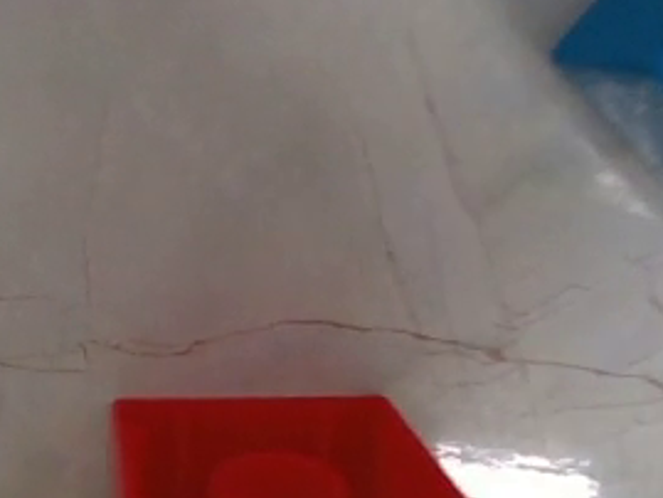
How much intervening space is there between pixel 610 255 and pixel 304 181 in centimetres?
3.6

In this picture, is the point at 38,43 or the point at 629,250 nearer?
the point at 38,43

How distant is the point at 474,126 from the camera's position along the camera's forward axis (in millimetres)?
108

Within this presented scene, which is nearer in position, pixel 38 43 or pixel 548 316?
pixel 38 43

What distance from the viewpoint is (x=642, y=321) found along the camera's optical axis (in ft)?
0.390

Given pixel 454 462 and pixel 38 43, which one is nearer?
pixel 38 43

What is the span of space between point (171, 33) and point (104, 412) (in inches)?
1.65

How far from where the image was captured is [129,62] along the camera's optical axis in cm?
9.7

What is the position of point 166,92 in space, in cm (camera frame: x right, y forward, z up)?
(-1.7, 9.9, 1.6)

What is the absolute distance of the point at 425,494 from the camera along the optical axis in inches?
3.69

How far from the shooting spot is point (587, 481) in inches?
4.82

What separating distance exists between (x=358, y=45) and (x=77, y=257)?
0.037 meters

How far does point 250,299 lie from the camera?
0.106 m

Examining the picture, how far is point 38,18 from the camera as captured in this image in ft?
0.307

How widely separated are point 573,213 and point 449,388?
2.4cm

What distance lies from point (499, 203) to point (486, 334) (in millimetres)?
15

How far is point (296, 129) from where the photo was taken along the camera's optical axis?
0.103 m

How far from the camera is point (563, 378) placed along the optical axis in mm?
118

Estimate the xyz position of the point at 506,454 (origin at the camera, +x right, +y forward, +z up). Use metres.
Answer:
(0.020, 0.119, -0.024)

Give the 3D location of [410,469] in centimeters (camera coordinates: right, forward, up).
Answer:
(0.7, 9.8, -2.2)
